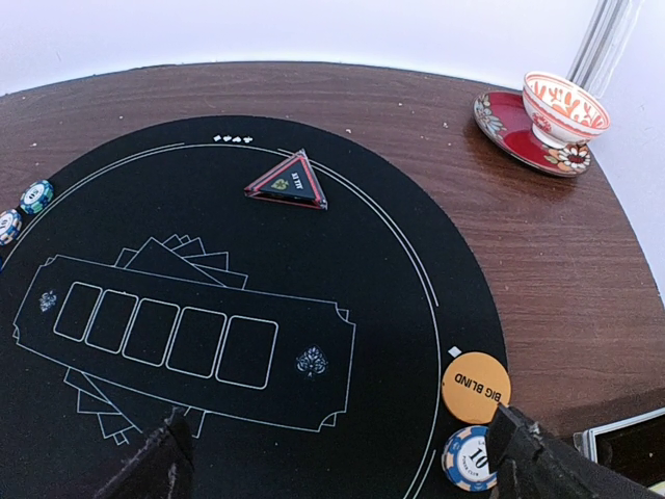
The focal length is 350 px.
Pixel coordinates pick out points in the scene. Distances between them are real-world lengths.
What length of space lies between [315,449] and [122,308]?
0.166m

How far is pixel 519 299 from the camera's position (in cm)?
24.6

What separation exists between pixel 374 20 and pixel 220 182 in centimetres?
31.6

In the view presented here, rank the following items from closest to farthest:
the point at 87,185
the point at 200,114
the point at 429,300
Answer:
the point at 429,300 < the point at 87,185 < the point at 200,114

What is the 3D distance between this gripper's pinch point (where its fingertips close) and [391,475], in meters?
0.116

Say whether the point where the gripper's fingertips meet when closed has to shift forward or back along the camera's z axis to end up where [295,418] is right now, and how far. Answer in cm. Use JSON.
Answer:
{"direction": "forward", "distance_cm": 9.9}

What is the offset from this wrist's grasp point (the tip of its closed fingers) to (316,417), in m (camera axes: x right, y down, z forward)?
(-0.014, 0.046, 0.100)

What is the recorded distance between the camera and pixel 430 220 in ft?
0.923

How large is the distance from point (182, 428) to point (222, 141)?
29.4cm

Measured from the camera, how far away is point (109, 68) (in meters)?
0.458

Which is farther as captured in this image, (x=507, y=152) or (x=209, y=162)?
(x=507, y=152)

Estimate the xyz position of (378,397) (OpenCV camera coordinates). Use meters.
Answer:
(0.025, 0.092, 0.201)

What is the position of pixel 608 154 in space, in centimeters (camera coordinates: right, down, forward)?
(39.8, -13.6, 40.1)

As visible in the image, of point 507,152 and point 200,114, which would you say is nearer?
point 507,152

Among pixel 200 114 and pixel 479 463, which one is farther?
pixel 200 114

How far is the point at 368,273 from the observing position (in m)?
0.250

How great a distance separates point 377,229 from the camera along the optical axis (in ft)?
0.897

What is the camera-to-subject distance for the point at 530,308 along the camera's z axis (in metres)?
0.242

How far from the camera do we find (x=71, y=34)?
391 mm

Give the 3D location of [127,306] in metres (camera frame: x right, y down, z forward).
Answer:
(-0.153, 0.043, 0.222)

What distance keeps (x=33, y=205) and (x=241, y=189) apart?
22.3 cm

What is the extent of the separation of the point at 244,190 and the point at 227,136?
8.8cm

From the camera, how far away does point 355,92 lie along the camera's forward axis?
0.396 metres

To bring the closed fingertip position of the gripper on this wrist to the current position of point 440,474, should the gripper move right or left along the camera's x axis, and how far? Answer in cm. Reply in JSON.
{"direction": "right", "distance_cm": 5.9}

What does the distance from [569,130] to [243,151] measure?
33.5 cm

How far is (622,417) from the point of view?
18.8 centimetres

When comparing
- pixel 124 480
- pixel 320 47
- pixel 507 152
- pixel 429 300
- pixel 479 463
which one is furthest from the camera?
pixel 320 47
